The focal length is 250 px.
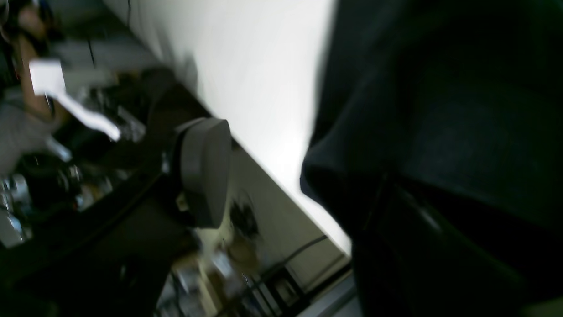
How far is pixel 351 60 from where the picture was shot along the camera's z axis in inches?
6.77

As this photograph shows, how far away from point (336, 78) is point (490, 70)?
3.66 inches

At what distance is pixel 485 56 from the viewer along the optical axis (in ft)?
0.377

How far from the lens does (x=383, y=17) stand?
0.477 feet

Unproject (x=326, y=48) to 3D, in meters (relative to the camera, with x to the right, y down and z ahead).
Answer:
(0.034, -0.081, 0.186)

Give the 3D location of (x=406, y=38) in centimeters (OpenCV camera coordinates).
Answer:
(6.9, -6.7, 13.8)

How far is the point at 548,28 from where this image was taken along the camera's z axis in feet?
0.319

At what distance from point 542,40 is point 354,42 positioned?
9.3cm

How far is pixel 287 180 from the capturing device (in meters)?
0.276

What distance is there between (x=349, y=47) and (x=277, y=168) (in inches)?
6.03

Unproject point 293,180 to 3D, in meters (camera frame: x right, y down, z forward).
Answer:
(0.013, 0.024, 0.268)

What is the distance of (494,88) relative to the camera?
11.6 cm

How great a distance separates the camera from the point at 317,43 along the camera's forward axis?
0.630 feet

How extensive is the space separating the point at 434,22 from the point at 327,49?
7.4cm

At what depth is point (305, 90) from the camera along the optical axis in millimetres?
217

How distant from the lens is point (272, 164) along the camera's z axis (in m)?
0.293
